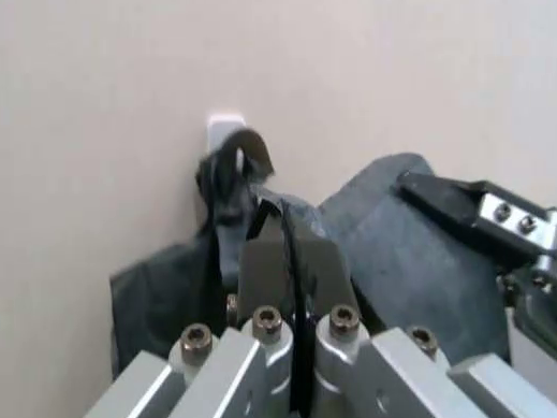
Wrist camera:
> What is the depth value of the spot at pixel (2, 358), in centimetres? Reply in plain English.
It's roughly 32.9 centimeters from the lens.
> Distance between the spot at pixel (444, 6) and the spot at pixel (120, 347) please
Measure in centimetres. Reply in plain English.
About 63.0 centimeters, straight-line.
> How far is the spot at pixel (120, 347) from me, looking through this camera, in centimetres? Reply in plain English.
Estimated at 33.1 centimeters.
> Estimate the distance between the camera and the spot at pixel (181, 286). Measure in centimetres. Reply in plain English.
Roughly 36.3 centimeters.
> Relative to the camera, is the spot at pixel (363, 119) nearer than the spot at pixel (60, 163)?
No.
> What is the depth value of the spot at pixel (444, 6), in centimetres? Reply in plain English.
The depth is 61.3 centimeters.
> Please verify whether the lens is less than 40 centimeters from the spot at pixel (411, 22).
No.
